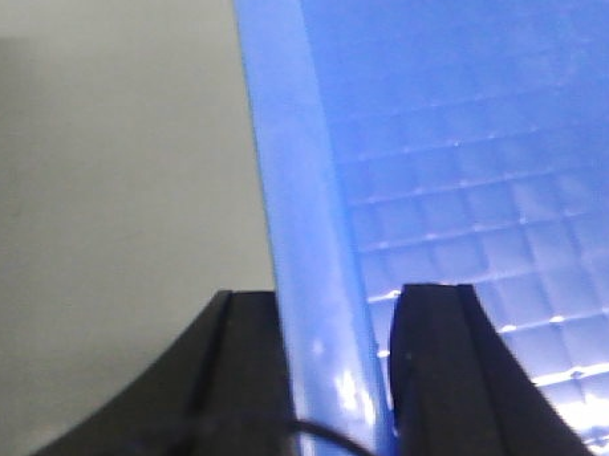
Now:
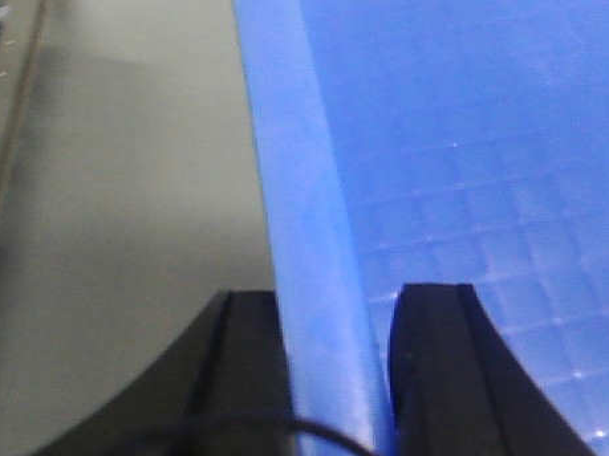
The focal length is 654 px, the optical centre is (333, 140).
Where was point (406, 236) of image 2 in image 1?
[408, 236]
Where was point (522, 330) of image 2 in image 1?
[522, 329]
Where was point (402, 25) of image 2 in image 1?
[404, 24]
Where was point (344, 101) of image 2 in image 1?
[345, 99]
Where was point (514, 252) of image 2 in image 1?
[516, 252]
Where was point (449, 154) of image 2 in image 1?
[451, 153]
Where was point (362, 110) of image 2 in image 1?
[364, 109]
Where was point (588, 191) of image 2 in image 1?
[591, 191]
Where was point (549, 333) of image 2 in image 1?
[552, 333]
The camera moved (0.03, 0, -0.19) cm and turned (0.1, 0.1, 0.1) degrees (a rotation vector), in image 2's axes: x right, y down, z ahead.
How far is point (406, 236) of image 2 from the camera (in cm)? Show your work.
Same point in image 1: (408, 236)
Lens distortion: small
Corrected for the turn = (408, 236) rotated by (-0.1, -0.1, -0.1) degrees = (407, 237)
Disparity in x = 407 − 406 = 1 px, too small to triangulate
Depth ≈ 29.9 cm
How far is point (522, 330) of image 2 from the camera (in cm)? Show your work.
Same point in image 1: (522, 329)
Lens distortion: small
Corrected for the turn = (522, 329) rotated by (-0.1, -0.1, -0.1) degrees = (521, 330)
Disparity in x = 521 − 522 = -1 px, too small to triangulate
Depth ≈ 29.1 cm
